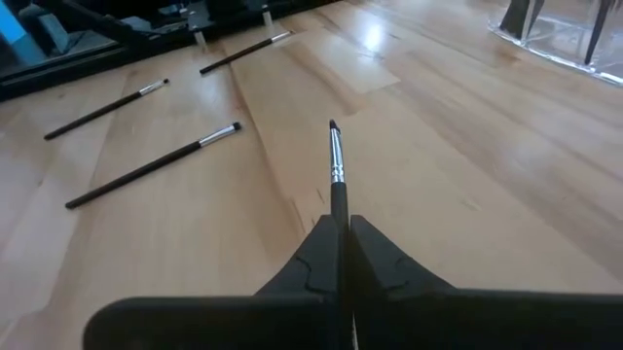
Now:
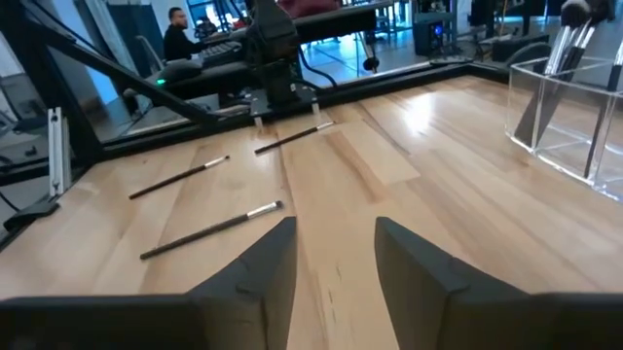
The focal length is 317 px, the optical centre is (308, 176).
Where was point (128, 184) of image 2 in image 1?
[42, 123]
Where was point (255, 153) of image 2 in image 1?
[200, 73]
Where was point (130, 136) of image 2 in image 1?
[39, 66]
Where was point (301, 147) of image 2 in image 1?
[255, 62]
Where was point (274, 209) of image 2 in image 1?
[233, 132]
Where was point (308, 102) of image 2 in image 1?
[257, 10]
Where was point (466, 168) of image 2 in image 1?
[451, 68]
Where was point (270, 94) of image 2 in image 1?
[209, 4]
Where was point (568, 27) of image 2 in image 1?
out of view
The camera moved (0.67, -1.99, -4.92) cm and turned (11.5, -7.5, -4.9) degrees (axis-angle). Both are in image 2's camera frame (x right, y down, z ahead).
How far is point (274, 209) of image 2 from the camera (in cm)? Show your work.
In image 1: (233, 132)
Lens distortion: small
Corrected for the turn = (233, 132) rotated by (-11.5, 7.5, 4.9) degrees = (277, 192)
Disparity in y = 192 - 209 = -17 px
Pixels from centre = 192 - 176 = 16 px
Depth = (focal length · move down - pixels from centre · move ahead) / disparity = (317 · (-1.99) - 16 · (-4.92)) / (-17) = (-630.83 - (-78.72)) / (-17) = -552.11 / (-17) = 32.5 cm
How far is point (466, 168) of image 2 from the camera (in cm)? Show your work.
In image 1: (451, 68)
Lens distortion: small
Corrected for the turn = (451, 68) rotated by (-11.5, 7.5, 4.9) degrees = (503, 145)
Disparity in x = 503 - 466 = 37 px
Pixels from centre = 503 - 308 = 195 px
Depth = (focal length · move right - pixels from centre · move ahead) / disparity = (317 · 0.67 - 195 · (-4.92)) / 37 = (212.39 - (-959.4)) / 37 = 1171.79 / 37 = 31.7 cm
